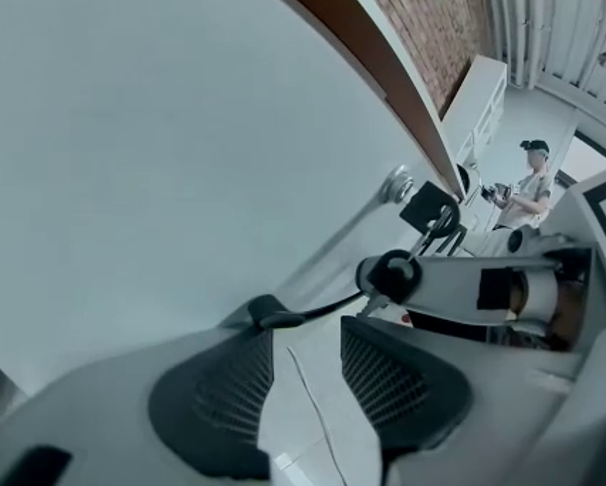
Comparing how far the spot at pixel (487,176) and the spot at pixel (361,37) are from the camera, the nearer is the spot at pixel (361,37).
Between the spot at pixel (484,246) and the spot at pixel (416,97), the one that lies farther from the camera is the spot at pixel (484,246).
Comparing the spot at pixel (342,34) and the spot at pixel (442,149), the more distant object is the spot at pixel (442,149).
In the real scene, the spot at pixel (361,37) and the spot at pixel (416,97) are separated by 99mm, point to point.
